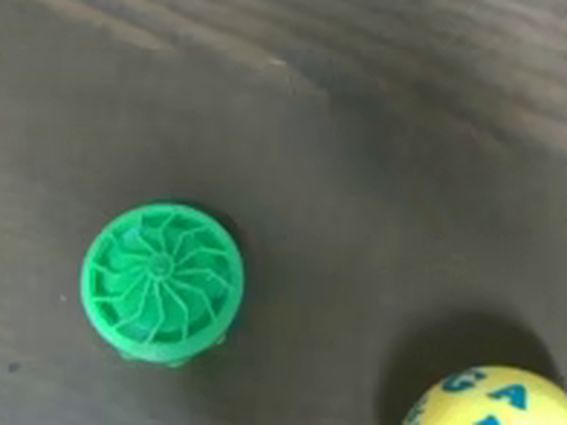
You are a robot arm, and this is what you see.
Let me know the depth of the spot at pixel (455,177). No need to be exact. Spell it out.
Three hundred fifty-eight millimetres.
How far is the spot at pixel (455,177) away from the spot at pixel (41,137)? No need to be exact. Spell it out.
One hundred fifty-four millimetres.
Tell me how far into the scene the spot at pixel (328,73) sits, measured from the camera. No need to be exact. Spell it out.
Three hundred sixty-nine millimetres.
What depth does the camera see the spot at pixel (235,307) at? No need to be exact. Spell it out.
Three hundred twelve millimetres.
If I'm looking through this camera, how far away is the spot at pixel (368,47)? No need to be exact. Spell it out.
Three hundred seventy-four millimetres.
Range to the spot at pixel (238,273)? No need to be exact. Spell it out.
Three hundred fifteen millimetres.
